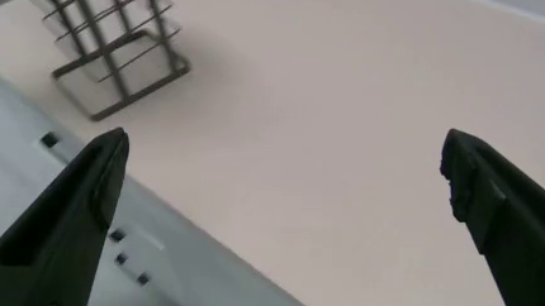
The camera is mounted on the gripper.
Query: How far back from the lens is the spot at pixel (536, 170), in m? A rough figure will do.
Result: About 0.42 m.
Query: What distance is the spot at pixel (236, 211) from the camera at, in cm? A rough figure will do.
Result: It's 39 cm away.
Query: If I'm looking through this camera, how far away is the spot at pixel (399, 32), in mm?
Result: 548 mm.
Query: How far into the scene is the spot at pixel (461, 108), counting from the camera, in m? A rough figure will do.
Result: It's 0.47 m away.
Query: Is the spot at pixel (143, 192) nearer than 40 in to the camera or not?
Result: Yes
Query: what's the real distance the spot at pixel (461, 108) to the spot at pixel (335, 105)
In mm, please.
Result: I'd say 141 mm.
